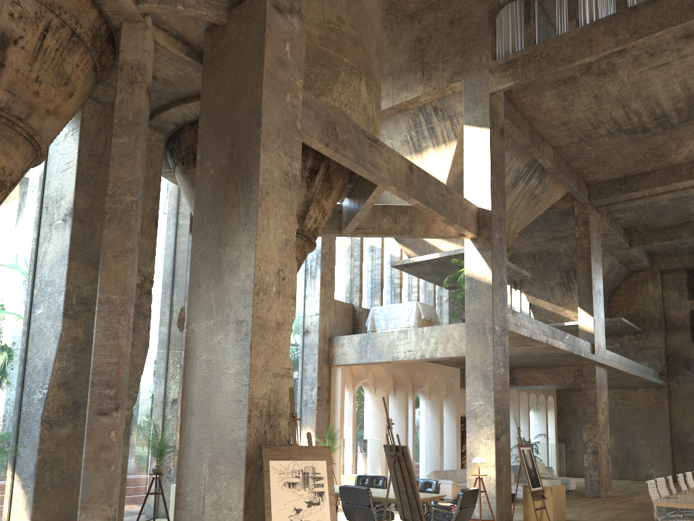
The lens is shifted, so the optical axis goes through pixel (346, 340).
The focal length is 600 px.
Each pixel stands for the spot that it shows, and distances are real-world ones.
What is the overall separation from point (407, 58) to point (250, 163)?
9429mm

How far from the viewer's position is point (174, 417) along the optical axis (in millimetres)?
11559

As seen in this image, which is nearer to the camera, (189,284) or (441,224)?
(189,284)

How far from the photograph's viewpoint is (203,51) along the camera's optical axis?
23.4 ft

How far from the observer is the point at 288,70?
667 centimetres

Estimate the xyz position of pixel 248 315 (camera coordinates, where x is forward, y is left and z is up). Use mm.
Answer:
(5999, 993, 262)

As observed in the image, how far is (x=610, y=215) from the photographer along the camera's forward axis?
67.6ft

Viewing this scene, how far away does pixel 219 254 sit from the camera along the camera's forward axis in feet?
21.1

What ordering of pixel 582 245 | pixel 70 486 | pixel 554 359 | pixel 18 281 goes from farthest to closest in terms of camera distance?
pixel 18 281, pixel 582 245, pixel 554 359, pixel 70 486

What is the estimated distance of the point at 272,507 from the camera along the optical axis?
541 cm

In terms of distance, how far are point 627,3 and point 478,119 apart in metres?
3.33

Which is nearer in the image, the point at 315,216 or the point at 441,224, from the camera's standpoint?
the point at 315,216

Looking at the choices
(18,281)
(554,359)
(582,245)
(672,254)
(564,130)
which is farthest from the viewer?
(18,281)

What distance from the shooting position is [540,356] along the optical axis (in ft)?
53.3

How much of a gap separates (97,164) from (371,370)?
9.44 metres

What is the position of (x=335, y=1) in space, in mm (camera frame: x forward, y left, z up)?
(9201, 173, 5249)

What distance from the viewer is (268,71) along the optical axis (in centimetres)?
641

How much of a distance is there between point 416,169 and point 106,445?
6.97 m

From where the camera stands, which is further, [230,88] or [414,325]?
[414,325]

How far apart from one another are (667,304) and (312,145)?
71.6ft

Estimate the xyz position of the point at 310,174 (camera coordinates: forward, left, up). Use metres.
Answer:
(9.46, 0.59, 2.64)

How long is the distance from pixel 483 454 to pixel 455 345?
2.40m

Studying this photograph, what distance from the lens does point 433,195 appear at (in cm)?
1085
